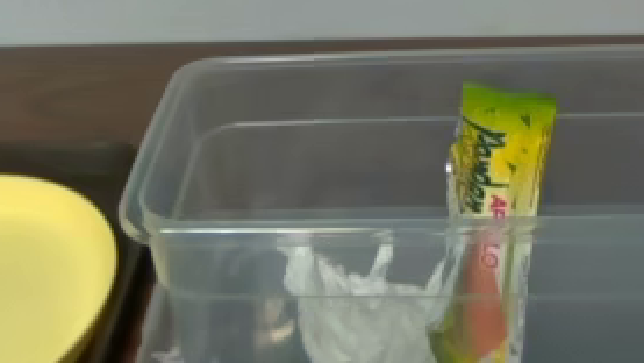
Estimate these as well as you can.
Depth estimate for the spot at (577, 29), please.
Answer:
0.600 m.
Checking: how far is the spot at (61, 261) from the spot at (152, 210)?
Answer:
0.137 m.
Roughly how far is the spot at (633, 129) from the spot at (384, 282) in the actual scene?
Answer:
0.172 m.
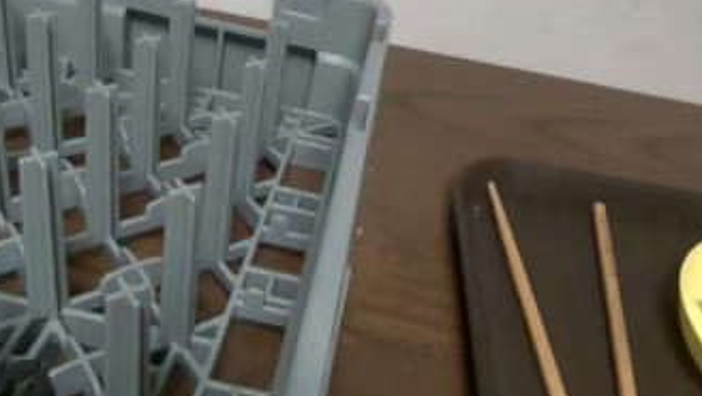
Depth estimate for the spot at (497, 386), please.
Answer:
0.320 m.
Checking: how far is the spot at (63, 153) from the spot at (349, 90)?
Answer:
0.172 m.
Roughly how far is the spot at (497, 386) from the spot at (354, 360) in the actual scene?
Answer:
0.066 m.
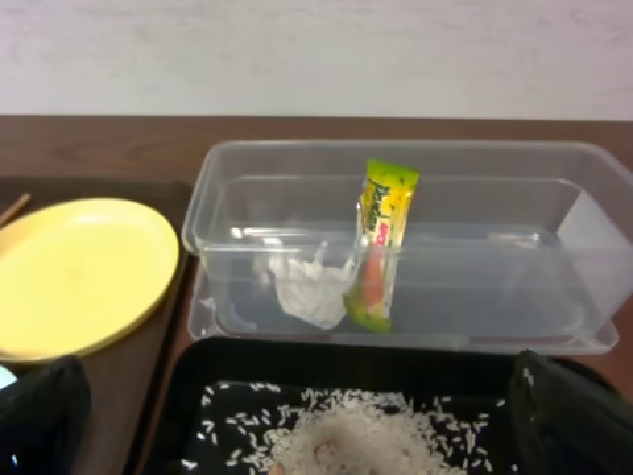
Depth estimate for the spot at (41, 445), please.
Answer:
0.081 m.
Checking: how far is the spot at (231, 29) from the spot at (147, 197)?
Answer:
0.246 m.
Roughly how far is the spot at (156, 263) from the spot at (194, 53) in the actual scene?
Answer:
0.321 m.
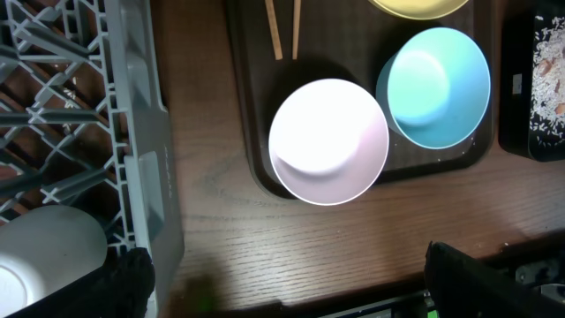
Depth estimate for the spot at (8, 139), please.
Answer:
0.254 m.
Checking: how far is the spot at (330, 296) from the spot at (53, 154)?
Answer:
0.329 m.
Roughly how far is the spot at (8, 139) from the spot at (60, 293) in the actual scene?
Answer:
0.275 m.
